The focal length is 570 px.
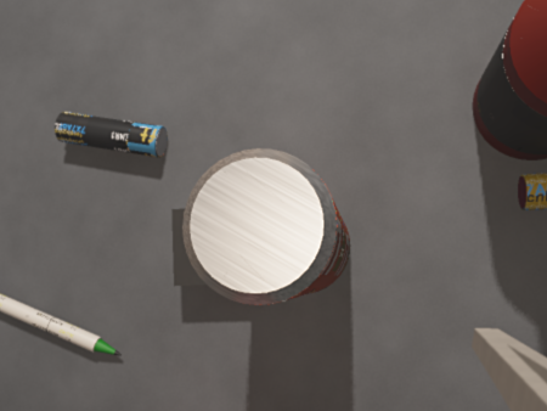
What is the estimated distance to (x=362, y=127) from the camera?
32.2cm

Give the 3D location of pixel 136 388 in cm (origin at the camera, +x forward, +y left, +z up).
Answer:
(32.5, 8.0, -10.7)

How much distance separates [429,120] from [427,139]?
0.010m

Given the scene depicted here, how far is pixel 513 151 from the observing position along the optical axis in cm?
29.6

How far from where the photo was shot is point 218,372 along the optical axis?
1.046 feet

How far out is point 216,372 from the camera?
319mm

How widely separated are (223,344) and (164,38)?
0.187 m

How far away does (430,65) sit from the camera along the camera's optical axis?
32.0 cm

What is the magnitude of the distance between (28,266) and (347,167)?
8.00 inches

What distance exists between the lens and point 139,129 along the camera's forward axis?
1.069 ft

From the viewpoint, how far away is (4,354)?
34.2 centimetres

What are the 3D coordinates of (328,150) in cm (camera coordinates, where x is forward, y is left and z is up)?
(32.4, -3.1, 3.1)

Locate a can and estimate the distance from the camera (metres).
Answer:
[264,229], 0.188 metres

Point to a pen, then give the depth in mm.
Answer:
(46,322), 330 mm

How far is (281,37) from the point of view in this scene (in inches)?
13.26
